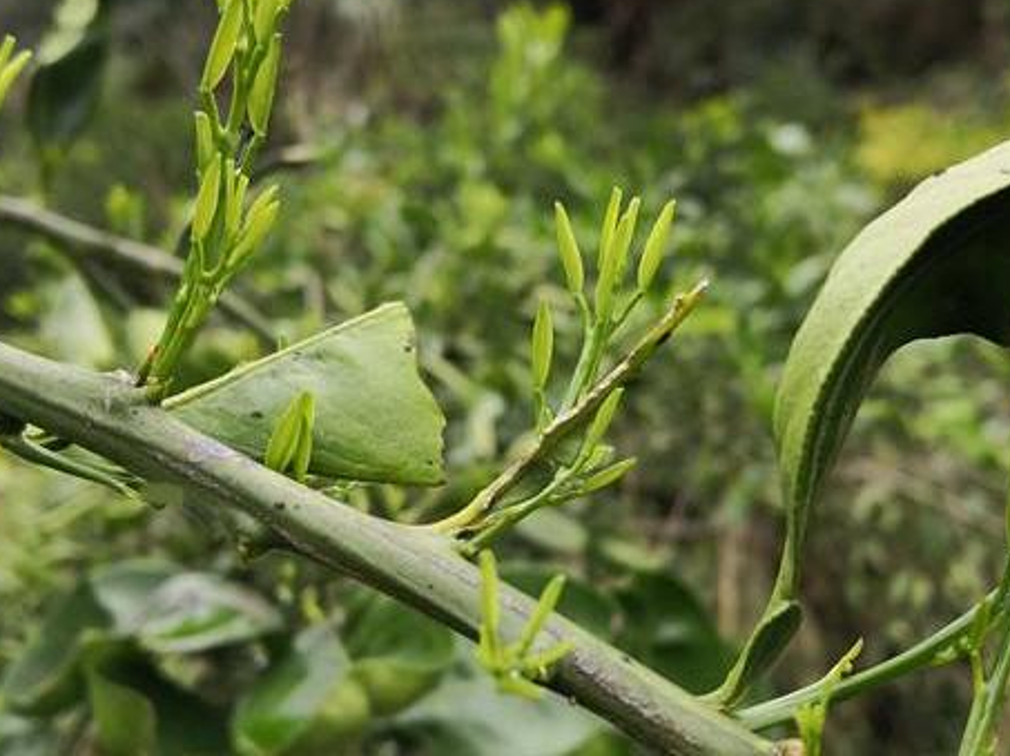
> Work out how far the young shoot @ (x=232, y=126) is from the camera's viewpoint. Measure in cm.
approximately 20.2 cm
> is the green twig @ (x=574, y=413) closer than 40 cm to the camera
yes
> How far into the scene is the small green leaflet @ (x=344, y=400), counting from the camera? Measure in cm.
approximately 21.9 cm
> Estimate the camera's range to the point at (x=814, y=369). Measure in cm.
approximately 21.1 cm
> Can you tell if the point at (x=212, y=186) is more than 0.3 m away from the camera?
no
